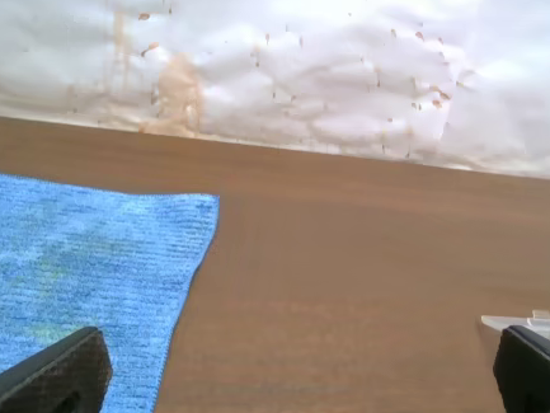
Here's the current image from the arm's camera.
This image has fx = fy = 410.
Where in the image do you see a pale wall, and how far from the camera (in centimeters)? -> 339,60, 55.5 centimetres
